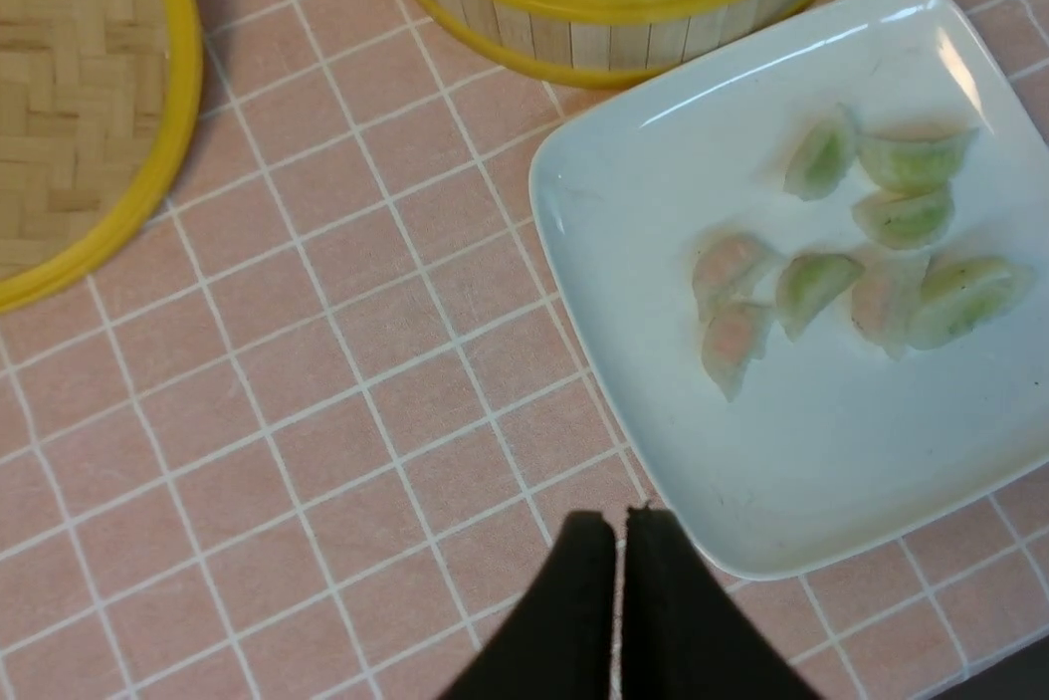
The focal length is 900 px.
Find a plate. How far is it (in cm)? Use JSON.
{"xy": [860, 442], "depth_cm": 40.6}
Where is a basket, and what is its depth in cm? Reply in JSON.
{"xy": [577, 34], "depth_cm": 39.9}
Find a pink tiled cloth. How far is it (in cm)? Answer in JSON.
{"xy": [290, 432], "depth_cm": 41.4}
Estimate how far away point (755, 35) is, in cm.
42.4
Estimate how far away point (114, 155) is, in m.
0.43
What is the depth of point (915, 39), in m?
0.43
